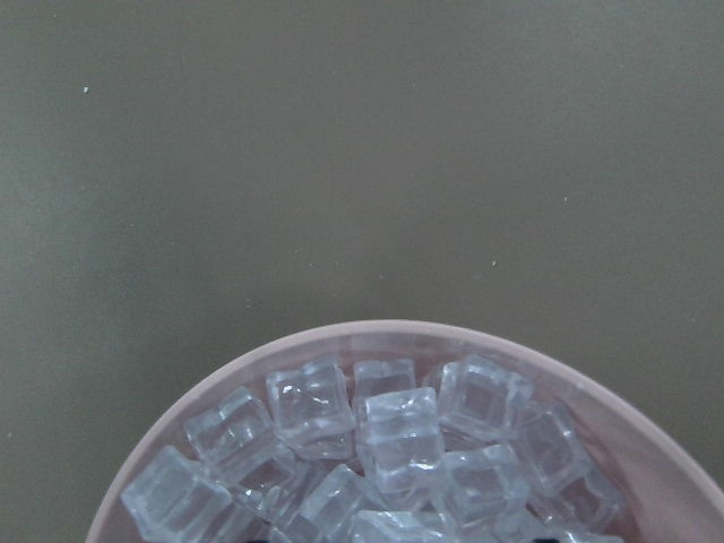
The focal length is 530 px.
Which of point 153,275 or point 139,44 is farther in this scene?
point 139,44

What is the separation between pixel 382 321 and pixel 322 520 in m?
0.093

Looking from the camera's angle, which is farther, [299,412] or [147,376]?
[147,376]

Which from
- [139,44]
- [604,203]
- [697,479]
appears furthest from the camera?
[139,44]

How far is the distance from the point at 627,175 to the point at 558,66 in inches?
2.41

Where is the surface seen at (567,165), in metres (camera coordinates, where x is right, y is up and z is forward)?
(0.093, 0.050, 0.239)

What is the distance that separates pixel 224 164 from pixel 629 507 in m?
0.238

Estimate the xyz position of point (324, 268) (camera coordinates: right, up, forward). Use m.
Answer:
(-0.019, 0.003, 0.262)

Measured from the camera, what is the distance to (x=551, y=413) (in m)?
0.170

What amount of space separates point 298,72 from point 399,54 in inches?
2.16

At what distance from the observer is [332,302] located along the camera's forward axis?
258mm

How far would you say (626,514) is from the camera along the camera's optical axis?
16.8 cm

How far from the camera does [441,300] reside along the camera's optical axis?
245 millimetres

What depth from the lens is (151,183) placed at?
0.293 m

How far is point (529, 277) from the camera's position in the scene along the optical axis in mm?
237

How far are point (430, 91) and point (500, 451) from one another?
0.570 feet

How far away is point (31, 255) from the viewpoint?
30.8 centimetres

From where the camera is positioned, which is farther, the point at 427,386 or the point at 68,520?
the point at 68,520

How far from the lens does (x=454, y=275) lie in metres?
0.245

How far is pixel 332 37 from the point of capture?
278 mm

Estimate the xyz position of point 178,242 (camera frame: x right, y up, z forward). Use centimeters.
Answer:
(-10.0, 1.7, 28.4)

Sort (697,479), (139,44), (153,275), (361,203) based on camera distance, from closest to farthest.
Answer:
(697,479)
(361,203)
(153,275)
(139,44)

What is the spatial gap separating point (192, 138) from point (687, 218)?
0.247m
